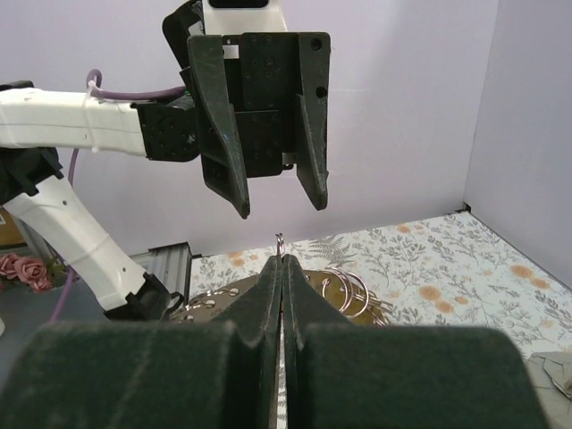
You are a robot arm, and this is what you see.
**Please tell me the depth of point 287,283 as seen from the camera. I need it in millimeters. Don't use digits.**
one hundred nine millimetres

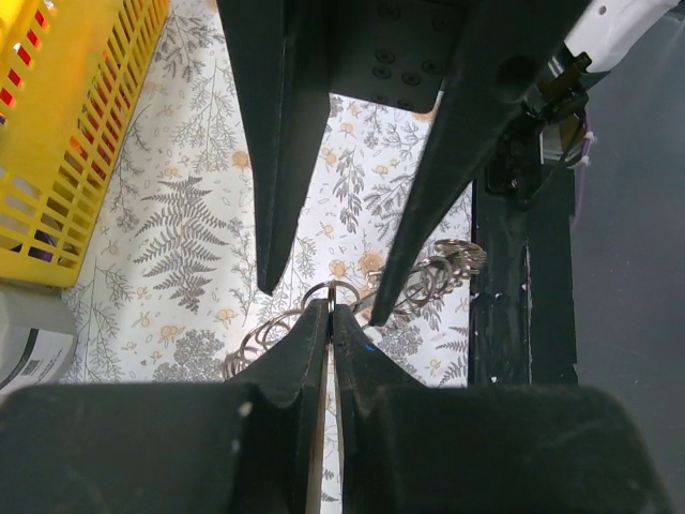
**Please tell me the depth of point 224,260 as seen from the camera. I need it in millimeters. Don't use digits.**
four hundred sixty-two millimetres

